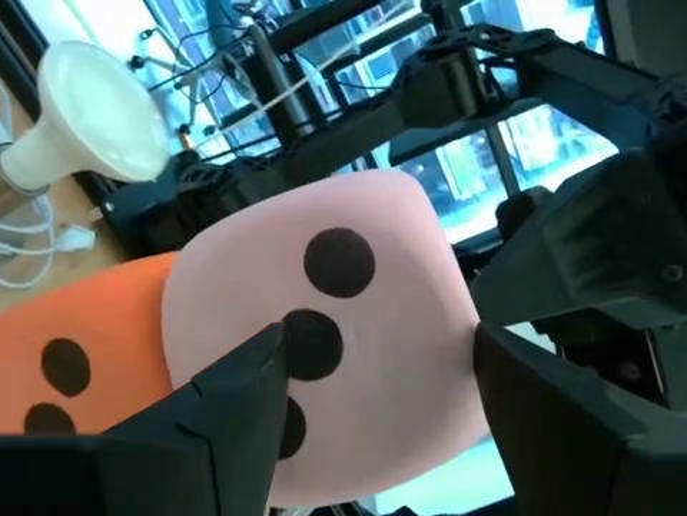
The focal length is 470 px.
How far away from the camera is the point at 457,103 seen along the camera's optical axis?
0.456 m

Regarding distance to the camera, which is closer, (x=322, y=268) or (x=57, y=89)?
(x=322, y=268)

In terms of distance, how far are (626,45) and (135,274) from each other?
3.052 m

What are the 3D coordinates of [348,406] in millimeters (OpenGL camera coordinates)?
(1, -38, -118)

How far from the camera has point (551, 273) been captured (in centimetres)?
16.7

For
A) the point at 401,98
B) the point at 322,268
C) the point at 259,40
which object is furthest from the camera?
the point at 259,40

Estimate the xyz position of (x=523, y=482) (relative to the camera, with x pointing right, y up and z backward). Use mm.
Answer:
(33, -41, -84)

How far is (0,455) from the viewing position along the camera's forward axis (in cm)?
3.6

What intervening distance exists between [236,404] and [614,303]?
0.150m

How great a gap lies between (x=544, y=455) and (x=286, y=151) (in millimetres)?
462

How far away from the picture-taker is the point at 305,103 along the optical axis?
95.4cm

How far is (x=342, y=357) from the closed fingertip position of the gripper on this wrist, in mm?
13

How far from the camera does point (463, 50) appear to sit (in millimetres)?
446

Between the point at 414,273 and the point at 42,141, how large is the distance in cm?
28.8

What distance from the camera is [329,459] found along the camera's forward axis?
12.0 centimetres

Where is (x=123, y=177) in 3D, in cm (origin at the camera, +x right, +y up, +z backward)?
(-13.8, 5.1, -28.8)

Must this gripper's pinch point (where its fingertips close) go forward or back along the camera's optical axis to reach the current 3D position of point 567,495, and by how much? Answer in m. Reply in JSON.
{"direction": "back", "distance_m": 0.039}

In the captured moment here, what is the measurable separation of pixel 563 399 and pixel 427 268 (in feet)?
0.154

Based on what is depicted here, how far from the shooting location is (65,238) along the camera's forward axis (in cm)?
40.6

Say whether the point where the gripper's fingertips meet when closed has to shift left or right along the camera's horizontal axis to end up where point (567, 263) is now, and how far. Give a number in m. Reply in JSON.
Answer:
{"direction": "right", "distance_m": 0.072}

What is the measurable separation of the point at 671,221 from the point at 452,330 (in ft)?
0.338

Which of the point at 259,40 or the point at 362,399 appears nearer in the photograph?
the point at 362,399

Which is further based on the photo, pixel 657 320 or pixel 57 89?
pixel 57 89

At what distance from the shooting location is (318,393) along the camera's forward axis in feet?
0.389

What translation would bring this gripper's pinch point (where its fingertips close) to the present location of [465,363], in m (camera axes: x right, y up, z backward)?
(0.021, -0.006, -0.003)

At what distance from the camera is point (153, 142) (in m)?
0.320

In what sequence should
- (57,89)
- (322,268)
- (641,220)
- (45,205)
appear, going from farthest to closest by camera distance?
(45,205) > (57,89) > (641,220) > (322,268)
